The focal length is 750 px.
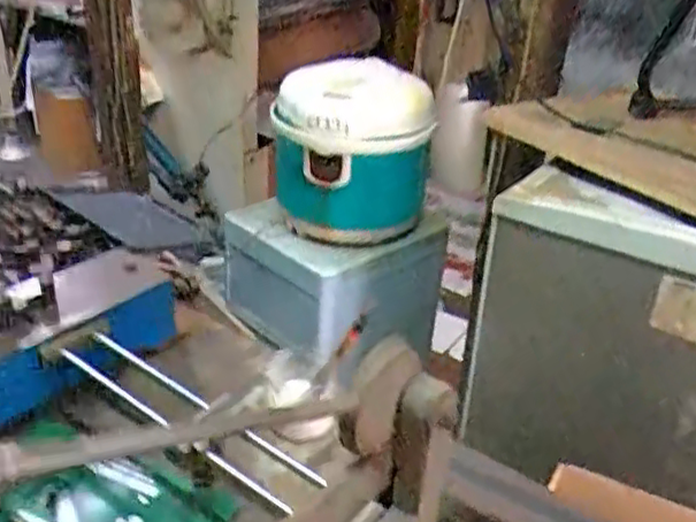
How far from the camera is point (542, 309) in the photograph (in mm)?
997

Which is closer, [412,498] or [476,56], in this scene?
[412,498]

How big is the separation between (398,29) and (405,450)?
28.16 inches

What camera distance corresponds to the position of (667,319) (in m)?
0.88

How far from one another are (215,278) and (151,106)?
4.425ft

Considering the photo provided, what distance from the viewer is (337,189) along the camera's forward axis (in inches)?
47.88

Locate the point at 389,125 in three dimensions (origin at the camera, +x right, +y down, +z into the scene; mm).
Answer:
(73, -238, 1318)

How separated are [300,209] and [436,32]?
37.2 cm

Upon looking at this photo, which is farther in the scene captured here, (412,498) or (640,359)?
(640,359)

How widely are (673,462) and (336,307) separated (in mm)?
589

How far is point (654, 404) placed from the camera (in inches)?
37.14

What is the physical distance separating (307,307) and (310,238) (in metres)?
0.14

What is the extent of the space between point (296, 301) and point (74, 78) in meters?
1.67

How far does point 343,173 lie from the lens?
1.18 m

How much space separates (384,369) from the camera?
0.66 m

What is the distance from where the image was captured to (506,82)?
1212mm

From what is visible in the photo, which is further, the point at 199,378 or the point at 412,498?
the point at 199,378

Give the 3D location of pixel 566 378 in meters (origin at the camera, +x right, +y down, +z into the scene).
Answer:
(0.301, 0.162, 1.024)

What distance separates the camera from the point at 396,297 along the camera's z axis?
1.35m

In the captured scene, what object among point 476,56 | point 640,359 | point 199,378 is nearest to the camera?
point 640,359

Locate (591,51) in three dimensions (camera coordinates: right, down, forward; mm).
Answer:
(378, -326, 1155)

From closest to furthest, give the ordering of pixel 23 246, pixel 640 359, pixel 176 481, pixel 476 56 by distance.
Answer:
1. pixel 176 481
2. pixel 640 359
3. pixel 23 246
4. pixel 476 56

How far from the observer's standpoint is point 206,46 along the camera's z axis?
2198 millimetres
